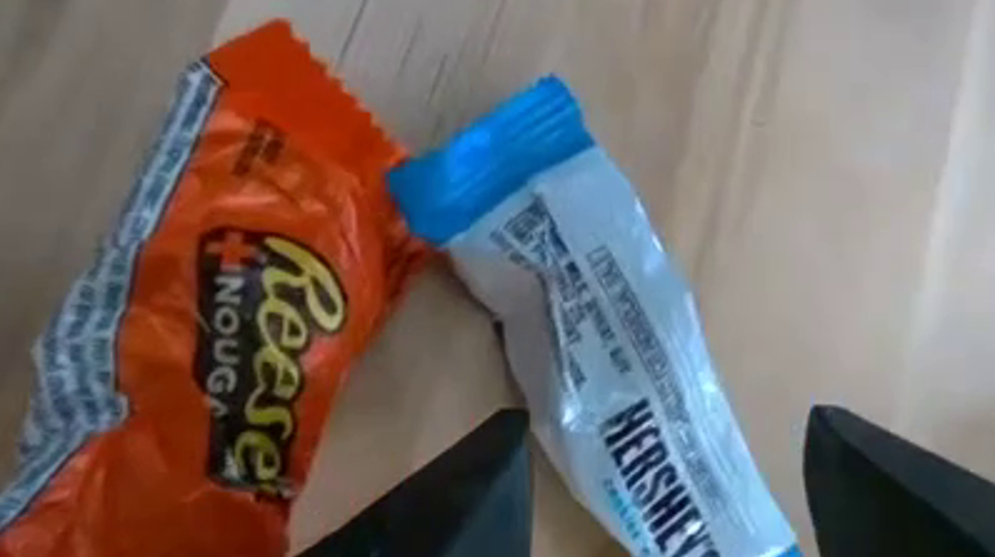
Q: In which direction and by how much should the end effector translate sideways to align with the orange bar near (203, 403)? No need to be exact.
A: Left by 0.05 metres
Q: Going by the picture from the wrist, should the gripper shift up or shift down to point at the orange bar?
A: Up
